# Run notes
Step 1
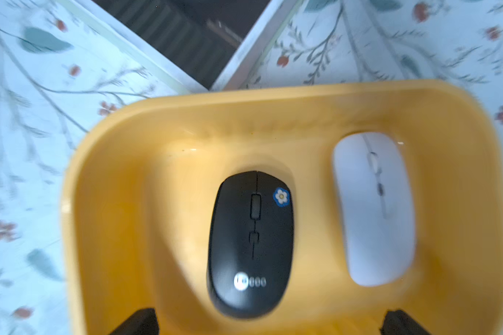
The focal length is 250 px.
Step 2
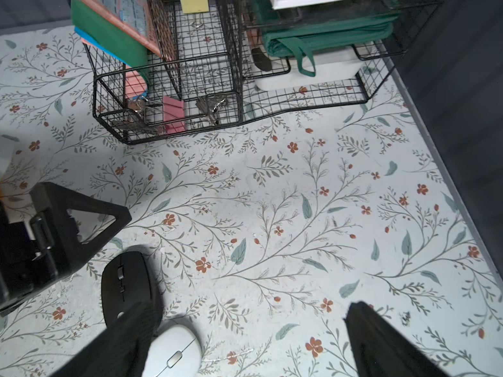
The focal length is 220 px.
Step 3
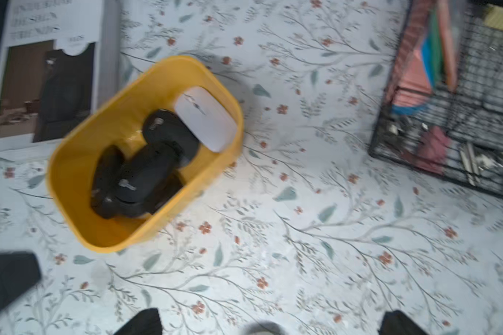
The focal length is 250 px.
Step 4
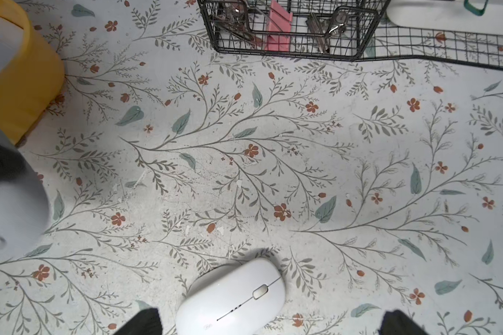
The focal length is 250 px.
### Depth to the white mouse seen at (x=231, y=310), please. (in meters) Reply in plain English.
The camera is 0.23 m from the white mouse seen at (x=231, y=310).

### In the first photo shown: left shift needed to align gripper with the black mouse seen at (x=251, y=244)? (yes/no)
yes

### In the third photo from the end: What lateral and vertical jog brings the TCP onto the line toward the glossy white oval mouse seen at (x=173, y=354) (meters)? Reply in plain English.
0.09 m left and 0.17 m down.

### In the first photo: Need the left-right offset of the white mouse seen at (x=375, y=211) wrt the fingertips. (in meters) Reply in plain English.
It comes to 0.07 m right.

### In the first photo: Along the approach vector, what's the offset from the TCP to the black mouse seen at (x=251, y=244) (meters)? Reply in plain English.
Estimated 0.06 m.

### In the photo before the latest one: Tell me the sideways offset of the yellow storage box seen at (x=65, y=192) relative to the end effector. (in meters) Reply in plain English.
0.27 m left, more or less.

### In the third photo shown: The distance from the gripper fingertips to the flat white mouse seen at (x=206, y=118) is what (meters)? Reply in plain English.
About 0.32 m straight-line.

